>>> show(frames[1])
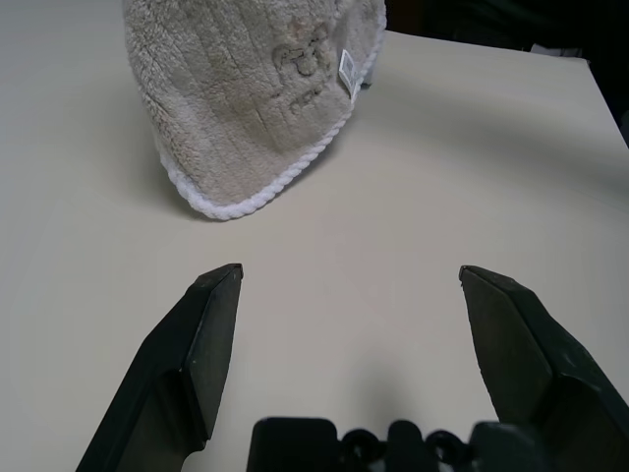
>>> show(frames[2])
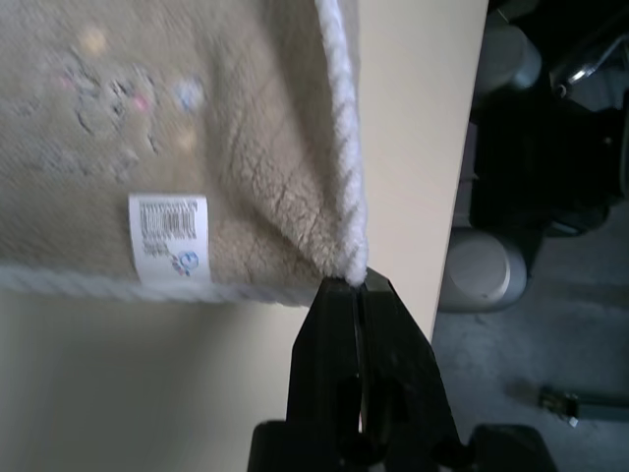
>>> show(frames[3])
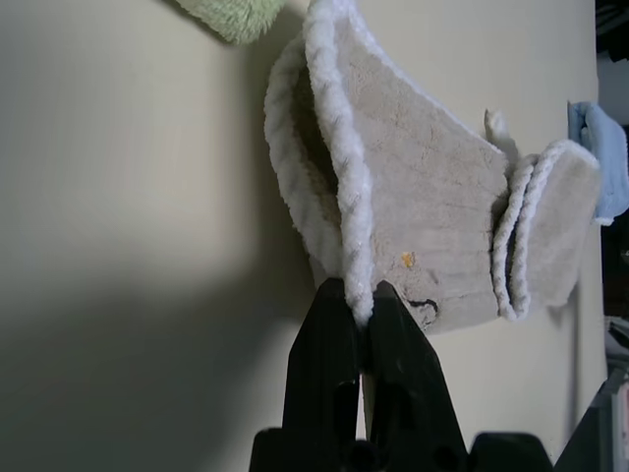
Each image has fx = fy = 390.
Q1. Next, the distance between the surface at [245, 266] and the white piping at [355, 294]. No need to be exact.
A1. Roughly 0.05 m.

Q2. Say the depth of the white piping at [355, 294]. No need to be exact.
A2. Estimated at 0.09 m.

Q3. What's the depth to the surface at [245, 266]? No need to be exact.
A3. Depth: 0.13 m.

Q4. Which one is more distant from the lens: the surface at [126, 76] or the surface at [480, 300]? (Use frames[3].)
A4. The surface at [480, 300] is more distant.

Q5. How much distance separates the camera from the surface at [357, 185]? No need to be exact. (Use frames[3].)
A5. The depth is 0.10 m.

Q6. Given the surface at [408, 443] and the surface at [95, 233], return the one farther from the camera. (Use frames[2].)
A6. It's the surface at [95, 233].

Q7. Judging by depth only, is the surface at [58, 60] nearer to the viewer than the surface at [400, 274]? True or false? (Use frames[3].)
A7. True

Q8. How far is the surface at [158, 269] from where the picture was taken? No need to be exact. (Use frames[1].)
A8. Its depth is about 0.21 m.

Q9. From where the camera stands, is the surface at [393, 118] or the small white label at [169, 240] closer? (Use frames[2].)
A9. That's the small white label at [169, 240].

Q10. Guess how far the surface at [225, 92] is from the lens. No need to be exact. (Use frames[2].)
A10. I'd say 0.16 m.

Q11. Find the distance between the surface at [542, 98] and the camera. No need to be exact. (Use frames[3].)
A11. 0.39 m or so.

